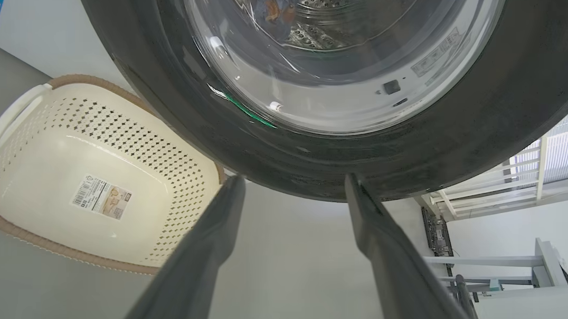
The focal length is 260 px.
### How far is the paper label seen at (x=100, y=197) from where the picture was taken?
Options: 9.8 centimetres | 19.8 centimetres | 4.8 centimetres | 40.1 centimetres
40.1 centimetres

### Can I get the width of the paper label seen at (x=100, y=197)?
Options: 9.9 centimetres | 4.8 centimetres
4.8 centimetres

